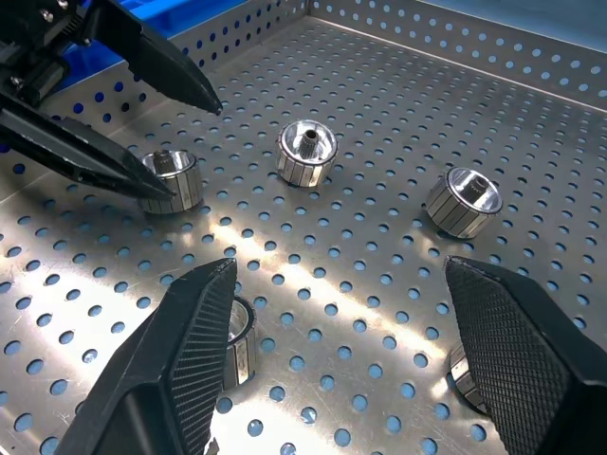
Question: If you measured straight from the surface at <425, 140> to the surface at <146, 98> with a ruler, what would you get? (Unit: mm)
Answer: Roughly 210 mm in a straight line.

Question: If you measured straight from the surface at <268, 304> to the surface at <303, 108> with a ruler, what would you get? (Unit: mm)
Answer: Roughly 175 mm in a straight line.

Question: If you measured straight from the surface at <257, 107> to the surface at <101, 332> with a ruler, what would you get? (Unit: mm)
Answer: Roughly 197 mm in a straight line.

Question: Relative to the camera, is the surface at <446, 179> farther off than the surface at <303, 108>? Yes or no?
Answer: No.

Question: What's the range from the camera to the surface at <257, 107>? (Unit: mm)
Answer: It's 294 mm away.

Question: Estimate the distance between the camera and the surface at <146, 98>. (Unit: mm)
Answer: 271 mm, roughly.

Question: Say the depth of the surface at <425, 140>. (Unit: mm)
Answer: The surface at <425, 140> sits about 287 mm away.

